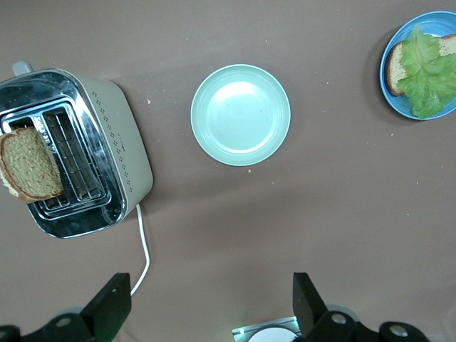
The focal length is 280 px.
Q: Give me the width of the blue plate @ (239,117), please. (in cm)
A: 19.8 cm.
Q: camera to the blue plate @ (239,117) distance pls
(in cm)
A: 56.7 cm.
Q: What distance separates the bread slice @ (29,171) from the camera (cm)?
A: 38.9 cm.
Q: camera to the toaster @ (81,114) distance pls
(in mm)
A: 393 mm.
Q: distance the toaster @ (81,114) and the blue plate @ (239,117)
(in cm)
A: 29.2 cm.
